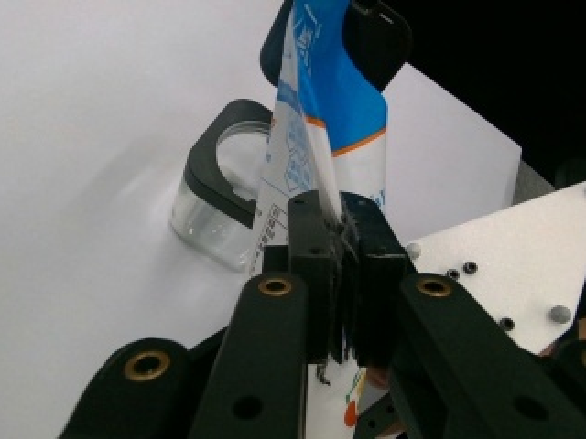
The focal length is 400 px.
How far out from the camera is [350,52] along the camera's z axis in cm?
22.1

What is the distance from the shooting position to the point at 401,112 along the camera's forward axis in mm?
435

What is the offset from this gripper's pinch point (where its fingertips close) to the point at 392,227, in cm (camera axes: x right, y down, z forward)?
(8.1, 0.5, 24.6)

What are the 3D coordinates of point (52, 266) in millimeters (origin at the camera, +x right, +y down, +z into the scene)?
(-146, 28, 238)

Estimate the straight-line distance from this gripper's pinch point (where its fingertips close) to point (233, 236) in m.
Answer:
0.144

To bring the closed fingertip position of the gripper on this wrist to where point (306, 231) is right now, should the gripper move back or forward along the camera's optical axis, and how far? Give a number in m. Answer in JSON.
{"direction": "back", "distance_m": 0.021}

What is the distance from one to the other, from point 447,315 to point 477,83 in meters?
0.716

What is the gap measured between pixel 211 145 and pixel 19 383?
0.536 feet

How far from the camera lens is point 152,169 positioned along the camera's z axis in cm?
29.2

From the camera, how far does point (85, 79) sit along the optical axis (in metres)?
0.303

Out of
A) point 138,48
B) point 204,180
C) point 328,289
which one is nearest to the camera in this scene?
point 328,289

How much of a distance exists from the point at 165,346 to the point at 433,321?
0.043m

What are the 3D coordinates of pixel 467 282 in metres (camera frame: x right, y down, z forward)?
(0.062, 0.022, 0.141)

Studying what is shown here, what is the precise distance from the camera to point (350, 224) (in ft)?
0.311

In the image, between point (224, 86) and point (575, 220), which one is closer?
point (575, 220)

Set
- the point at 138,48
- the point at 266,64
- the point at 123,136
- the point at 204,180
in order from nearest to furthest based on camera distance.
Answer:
the point at 204,180, the point at 266,64, the point at 123,136, the point at 138,48

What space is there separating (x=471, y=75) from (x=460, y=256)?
0.630 metres

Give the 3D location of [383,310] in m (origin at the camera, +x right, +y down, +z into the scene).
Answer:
(0.019, 0.019, 0.082)

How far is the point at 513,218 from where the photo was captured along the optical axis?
147mm

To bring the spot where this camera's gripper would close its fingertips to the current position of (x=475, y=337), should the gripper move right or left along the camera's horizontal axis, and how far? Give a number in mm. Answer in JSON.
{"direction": "right", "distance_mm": 19}

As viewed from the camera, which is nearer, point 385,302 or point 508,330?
point 385,302

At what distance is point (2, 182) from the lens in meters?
0.248

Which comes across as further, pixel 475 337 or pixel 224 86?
pixel 224 86

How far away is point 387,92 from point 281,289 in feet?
1.348

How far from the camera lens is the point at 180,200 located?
0.812ft

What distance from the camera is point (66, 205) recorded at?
0.257 meters

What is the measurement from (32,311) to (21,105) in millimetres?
149
